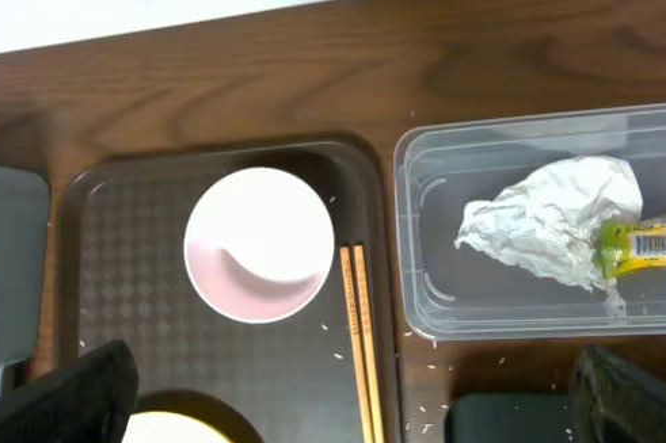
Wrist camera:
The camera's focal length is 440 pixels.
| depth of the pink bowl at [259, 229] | 14.9 inches |
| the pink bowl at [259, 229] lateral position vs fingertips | 3.0 inches left |
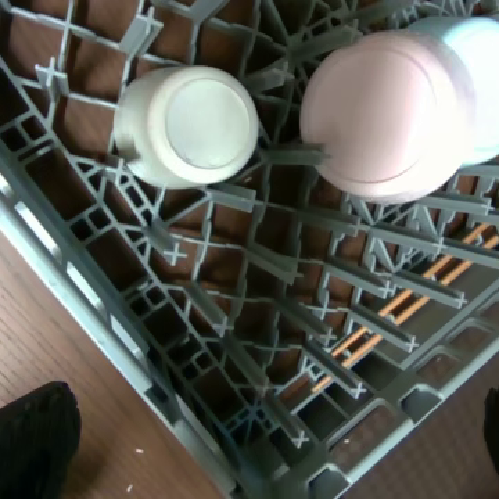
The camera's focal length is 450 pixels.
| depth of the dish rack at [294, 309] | 14.3 inches |
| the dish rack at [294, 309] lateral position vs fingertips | 0.6 inches right |
